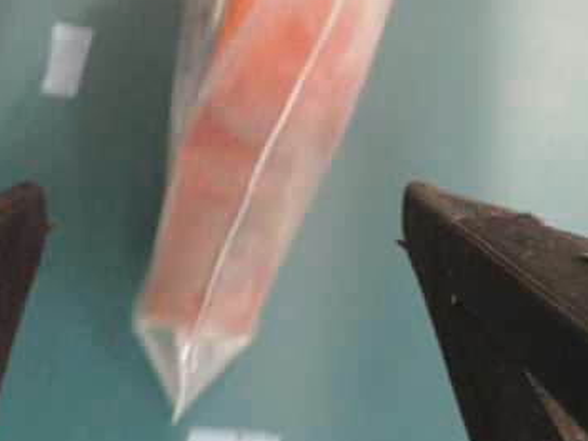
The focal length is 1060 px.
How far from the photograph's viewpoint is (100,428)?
0.198m

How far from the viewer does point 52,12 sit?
0.218m

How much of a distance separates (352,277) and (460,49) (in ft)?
0.189

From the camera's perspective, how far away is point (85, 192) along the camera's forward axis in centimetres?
21.1

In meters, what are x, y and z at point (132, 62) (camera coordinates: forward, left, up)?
(0.220, 0.034, 0.033)

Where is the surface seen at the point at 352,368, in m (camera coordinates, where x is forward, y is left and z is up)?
(0.207, -0.011, -0.028)

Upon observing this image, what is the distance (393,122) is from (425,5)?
29 millimetres

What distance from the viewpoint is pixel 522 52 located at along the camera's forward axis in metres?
0.232

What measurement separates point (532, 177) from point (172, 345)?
8.3 centimetres

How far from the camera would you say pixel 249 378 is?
20.5 cm

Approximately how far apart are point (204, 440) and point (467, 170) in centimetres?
7.7

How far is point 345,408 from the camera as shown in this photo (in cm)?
20.4

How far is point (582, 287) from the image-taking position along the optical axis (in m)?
0.098

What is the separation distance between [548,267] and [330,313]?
0.353 ft

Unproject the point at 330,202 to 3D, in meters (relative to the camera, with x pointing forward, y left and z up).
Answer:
(0.216, -0.007, 0.004)

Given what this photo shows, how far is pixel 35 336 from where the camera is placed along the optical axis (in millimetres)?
202

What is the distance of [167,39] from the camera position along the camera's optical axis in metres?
0.223

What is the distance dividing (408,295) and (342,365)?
0.065 feet
